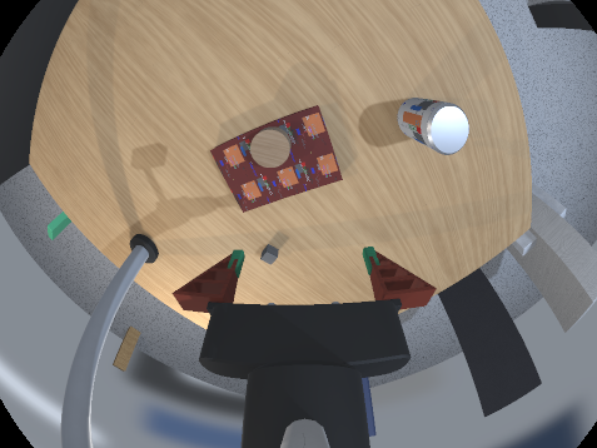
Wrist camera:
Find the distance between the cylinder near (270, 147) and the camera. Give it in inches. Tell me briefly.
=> Looking through the camera, the cylinder near (270, 147) is about 11.9 in away.
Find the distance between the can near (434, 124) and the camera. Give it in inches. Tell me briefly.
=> Looking through the camera, the can near (434, 124) is about 8.5 in away.
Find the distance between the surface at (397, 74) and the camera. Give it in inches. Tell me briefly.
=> Looking through the camera, the surface at (397, 74) is about 10.7 in away.
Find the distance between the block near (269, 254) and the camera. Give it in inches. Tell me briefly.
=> Looking through the camera, the block near (269, 254) is about 17.7 in away.
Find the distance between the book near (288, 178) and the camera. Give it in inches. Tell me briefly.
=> Looking through the camera, the book near (288, 178) is about 14.2 in away.
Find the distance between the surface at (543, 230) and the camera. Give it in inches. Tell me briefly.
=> Looking through the camera, the surface at (543, 230) is about 23.9 in away.
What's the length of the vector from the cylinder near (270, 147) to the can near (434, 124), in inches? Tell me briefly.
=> Straight-line distance, the cylinder near (270, 147) to the can near (434, 124): 9.0 in.
